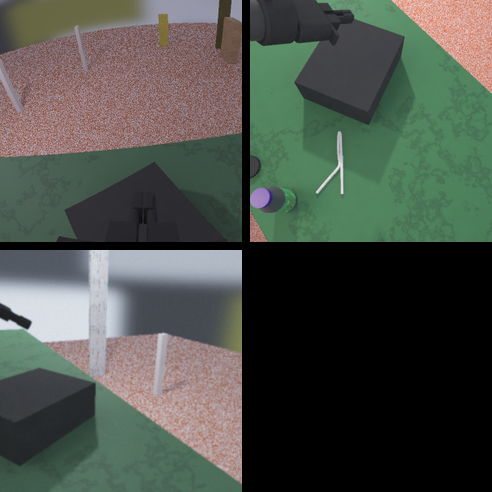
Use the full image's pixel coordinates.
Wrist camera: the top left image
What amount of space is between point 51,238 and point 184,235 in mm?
246

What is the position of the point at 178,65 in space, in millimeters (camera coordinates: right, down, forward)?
(753, -747, 2412)

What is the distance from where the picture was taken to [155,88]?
2.07 meters

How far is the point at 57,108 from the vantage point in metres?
2.06

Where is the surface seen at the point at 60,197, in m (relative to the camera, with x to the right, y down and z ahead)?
(-0.131, 0.158, 0.374)

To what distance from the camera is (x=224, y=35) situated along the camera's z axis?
224.0 cm

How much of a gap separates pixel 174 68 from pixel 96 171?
2225mm

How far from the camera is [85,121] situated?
6.029ft

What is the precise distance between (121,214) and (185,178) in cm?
16.9

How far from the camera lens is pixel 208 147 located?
0.41 metres

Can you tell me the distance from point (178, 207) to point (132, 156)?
0.629ft

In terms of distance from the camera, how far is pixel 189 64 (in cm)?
239.8

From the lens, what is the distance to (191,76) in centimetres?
216.5

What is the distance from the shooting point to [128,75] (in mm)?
2360
